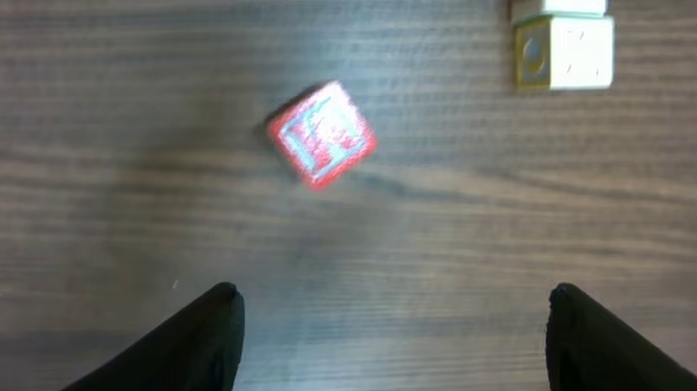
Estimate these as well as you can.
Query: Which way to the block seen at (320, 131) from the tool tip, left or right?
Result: left
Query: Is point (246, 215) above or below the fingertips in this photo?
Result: above
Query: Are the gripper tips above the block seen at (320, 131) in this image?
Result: no
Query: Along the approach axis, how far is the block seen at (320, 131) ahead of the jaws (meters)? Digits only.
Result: 0.081
